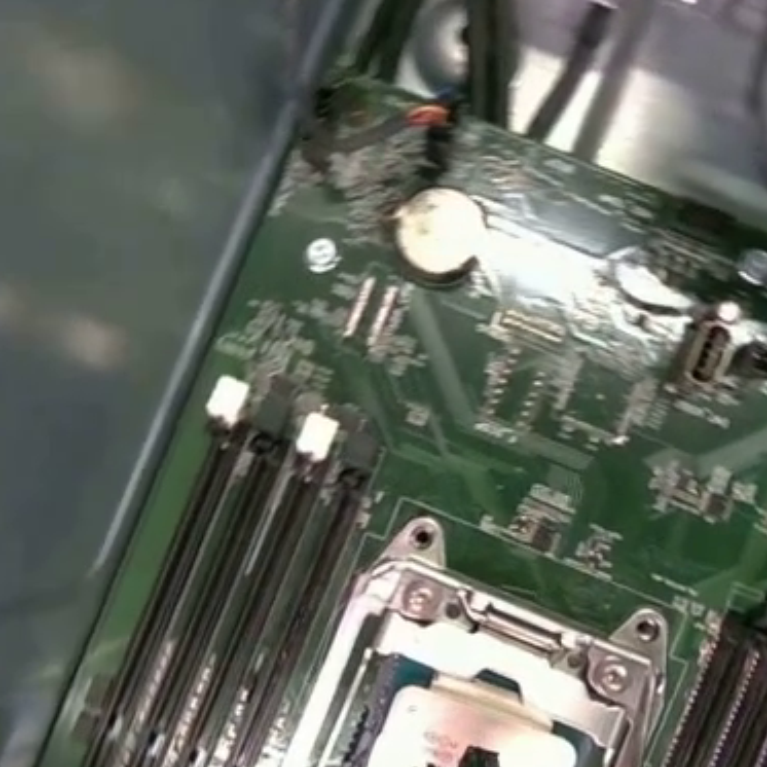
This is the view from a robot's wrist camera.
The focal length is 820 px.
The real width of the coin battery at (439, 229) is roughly 0.021m.
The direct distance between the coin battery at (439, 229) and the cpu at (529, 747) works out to 0.119m.
